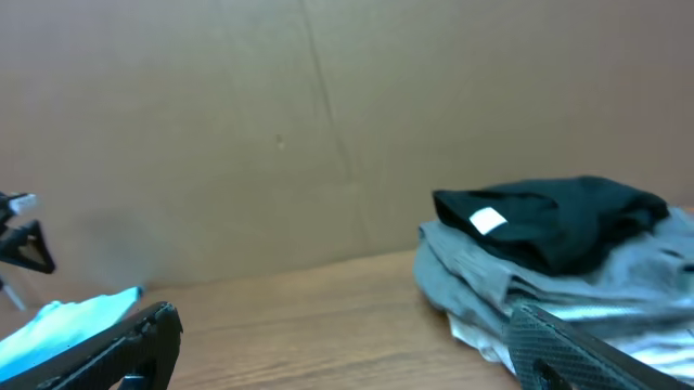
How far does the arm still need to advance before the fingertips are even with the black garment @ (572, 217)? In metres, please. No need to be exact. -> Still 0.26 metres.
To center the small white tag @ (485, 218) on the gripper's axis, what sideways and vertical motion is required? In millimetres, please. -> Shift 175 millimetres to the right and 140 millimetres down.
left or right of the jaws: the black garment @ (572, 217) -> Right!
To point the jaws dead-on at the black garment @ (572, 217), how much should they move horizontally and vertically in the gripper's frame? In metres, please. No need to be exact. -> In gripper coordinates, pointing the fingers straight at the black garment @ (572, 217) calls for a shift of 0.24 metres to the right and 0.11 metres down.
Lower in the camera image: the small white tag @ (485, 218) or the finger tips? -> The finger tips are lower in the camera image.
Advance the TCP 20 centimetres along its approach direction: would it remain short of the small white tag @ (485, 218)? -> Yes
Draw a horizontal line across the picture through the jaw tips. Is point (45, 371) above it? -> No.
